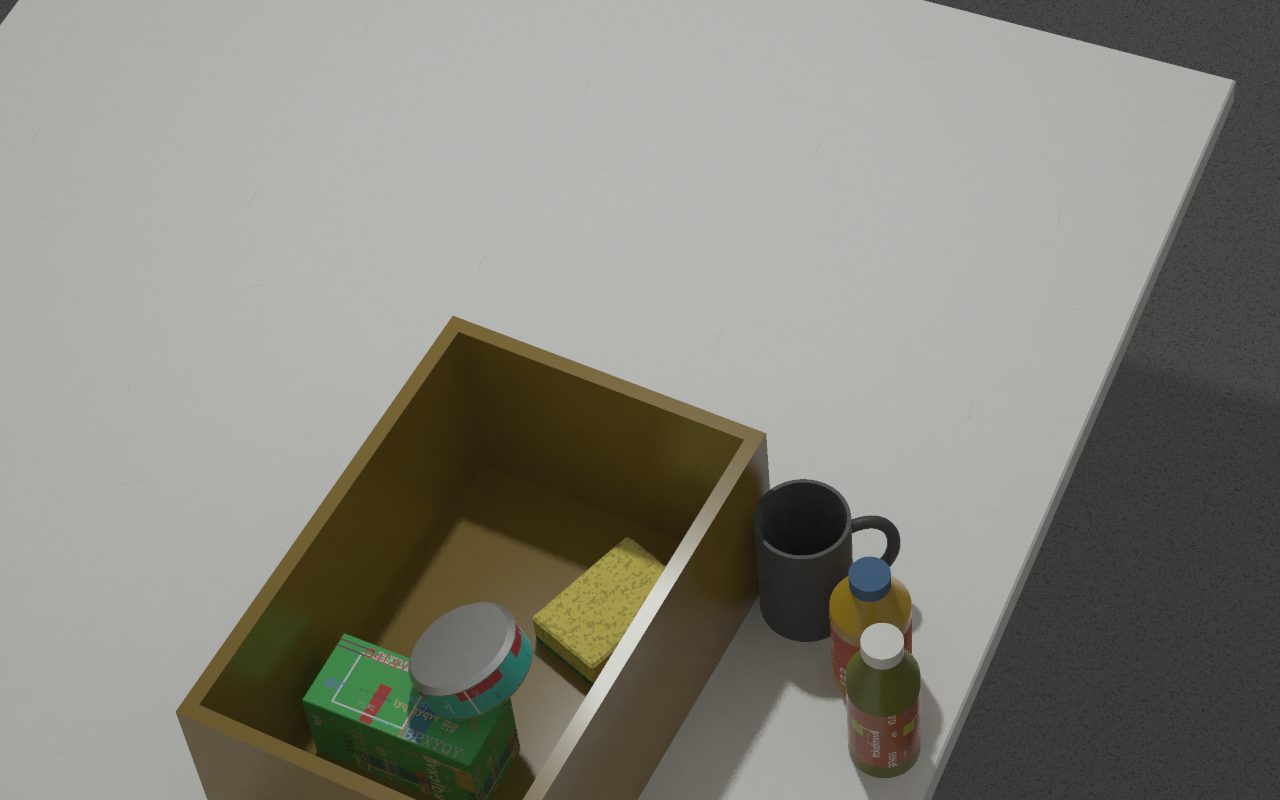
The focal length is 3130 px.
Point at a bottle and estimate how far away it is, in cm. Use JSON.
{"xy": [883, 704], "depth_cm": 217.5}
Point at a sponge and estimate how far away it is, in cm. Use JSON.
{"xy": [598, 609], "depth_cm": 232.0}
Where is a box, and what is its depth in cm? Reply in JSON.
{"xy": [402, 727], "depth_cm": 222.2}
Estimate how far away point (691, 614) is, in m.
2.223
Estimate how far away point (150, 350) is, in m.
2.544
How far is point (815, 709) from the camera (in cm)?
229.3
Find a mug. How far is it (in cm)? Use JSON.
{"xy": [802, 533], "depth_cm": 233.4}
